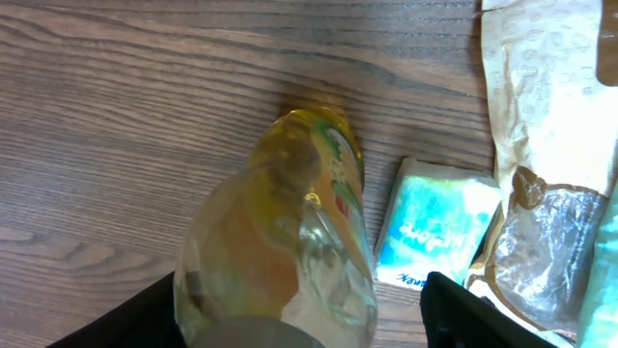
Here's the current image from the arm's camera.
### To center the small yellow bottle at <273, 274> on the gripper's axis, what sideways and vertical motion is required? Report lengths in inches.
left 0.3 inches; up 0.9 inches

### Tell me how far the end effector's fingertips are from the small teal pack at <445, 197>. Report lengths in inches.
3.9 inches

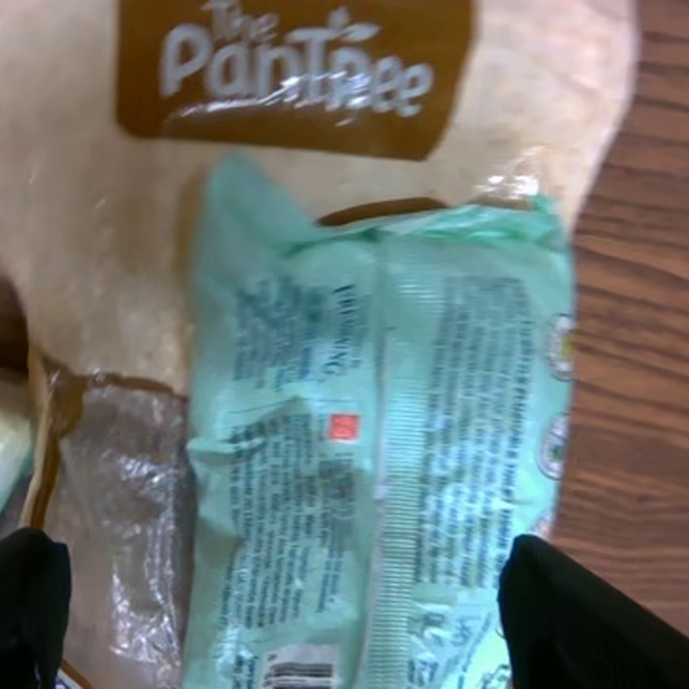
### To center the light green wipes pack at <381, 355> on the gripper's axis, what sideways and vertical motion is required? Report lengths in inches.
right 0.8 inches; up 0.8 inches

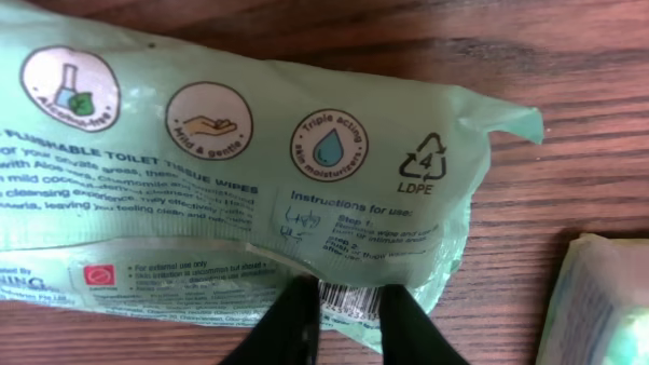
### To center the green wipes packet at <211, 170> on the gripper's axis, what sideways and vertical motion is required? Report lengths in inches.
left 1.1 inches; up 1.5 inches

